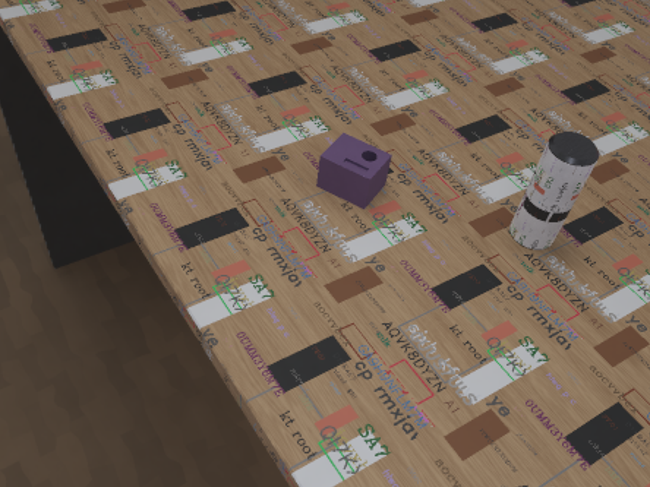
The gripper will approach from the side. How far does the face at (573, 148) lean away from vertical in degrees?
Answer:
90
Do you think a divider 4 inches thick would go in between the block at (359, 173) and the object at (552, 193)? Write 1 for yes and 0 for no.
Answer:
1
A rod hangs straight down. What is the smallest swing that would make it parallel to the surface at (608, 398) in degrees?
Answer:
90
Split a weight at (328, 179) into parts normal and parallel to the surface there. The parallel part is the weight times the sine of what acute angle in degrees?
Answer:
90
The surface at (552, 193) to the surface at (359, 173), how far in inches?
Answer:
8
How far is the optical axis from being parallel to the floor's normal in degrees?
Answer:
43
